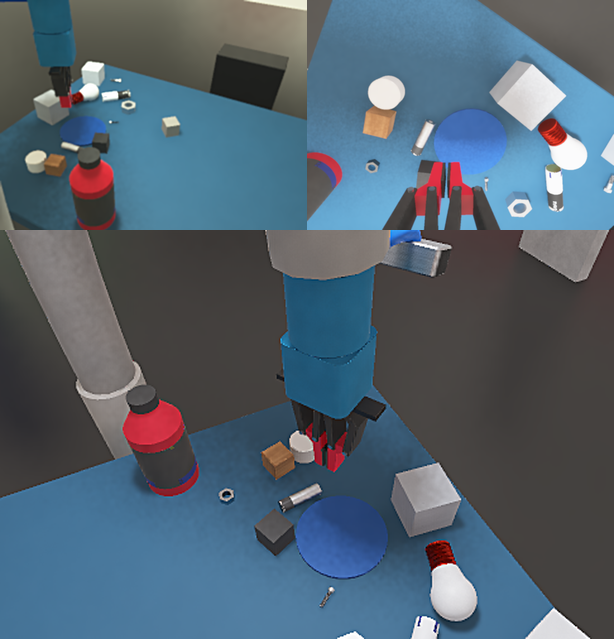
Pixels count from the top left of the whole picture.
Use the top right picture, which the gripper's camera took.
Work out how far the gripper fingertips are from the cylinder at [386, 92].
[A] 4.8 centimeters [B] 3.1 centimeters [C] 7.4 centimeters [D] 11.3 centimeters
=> D
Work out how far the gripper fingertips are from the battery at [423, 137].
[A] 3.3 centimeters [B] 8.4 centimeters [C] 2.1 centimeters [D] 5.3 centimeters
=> B
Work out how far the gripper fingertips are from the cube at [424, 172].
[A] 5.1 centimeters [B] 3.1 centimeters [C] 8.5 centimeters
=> C
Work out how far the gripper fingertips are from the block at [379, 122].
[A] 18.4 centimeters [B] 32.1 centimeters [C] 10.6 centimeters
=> C
